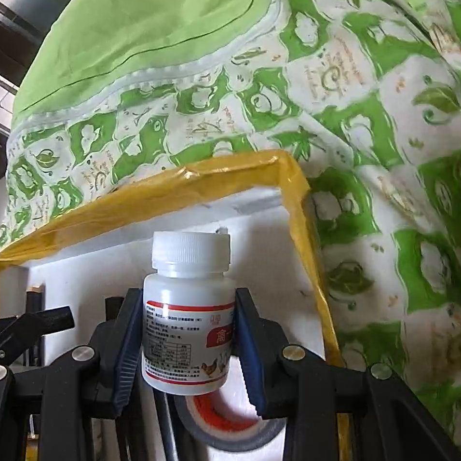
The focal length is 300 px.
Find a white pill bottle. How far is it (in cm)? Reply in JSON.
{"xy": [188, 298], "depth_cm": 9.6}
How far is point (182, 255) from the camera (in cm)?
10.1
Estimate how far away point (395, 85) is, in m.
0.091
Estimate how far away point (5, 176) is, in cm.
206.9
